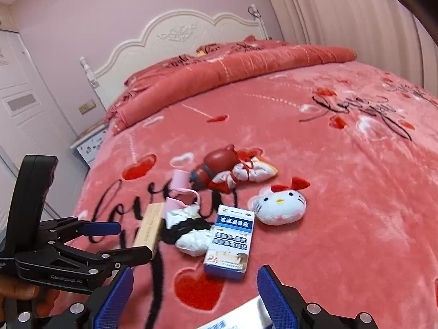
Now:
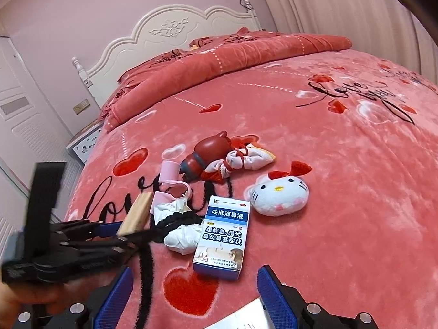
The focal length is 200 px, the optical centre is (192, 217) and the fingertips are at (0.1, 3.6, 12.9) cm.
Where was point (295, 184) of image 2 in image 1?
[294, 198]
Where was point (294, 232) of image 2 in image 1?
[292, 240]
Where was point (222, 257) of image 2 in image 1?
[230, 259]
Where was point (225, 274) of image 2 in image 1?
[231, 275]
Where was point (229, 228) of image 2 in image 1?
[236, 235]
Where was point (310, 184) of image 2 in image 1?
[308, 197]
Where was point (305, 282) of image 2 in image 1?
[300, 282]
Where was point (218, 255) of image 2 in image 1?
[226, 258]
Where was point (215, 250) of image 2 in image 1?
[223, 253]
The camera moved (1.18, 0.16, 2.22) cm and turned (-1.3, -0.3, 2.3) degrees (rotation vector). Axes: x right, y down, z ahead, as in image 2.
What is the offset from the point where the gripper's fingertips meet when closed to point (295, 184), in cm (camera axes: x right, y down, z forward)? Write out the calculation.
In image 1: (294, 198)
Lens distortion: too large to triangulate
Depth ≈ 15.8 cm
Right of the camera ≈ 9.1 cm
Down from the camera ≈ -2.8 cm
From the fingertips = (right, down, depth) − fingertips = (9.1, -2.8, 15.8) − (0.1, 3.6, 12.9) = (9.0, -6.4, 2.9) cm
Would the fingertips close on that exact spot? no
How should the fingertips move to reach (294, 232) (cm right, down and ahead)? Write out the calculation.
In image 1: (292, 240)
Lens distortion: too large to triangulate
Depth ≈ 16.1 cm
Right of the camera ≈ 9.1 cm
Down from the camera ≈ 1.4 cm
From the fingertips = (right, down, depth) − fingertips = (9.1, 1.4, 16.1) − (0.1, 3.6, 12.9) = (9.0, -2.2, 3.2) cm
Would the fingertips close on that exact spot? no
